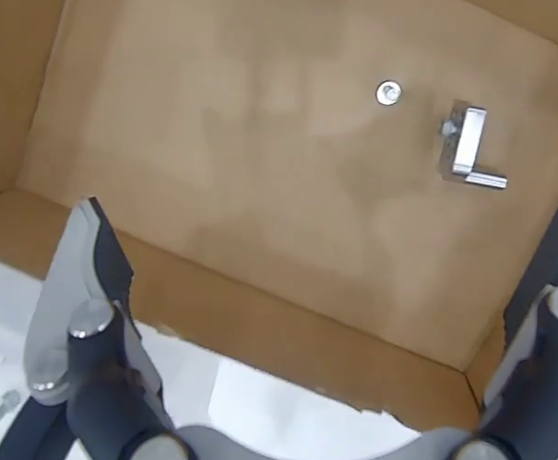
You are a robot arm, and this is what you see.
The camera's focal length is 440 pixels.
depth separation the small washer located at [391, 92] to point [373, 439] - 0.08 m.
depth separation point [482, 110] to point [452, 346] - 0.07 m.
depth separation the L-shaped bracket located at [471, 155] to point [254, 226] - 0.05 m.
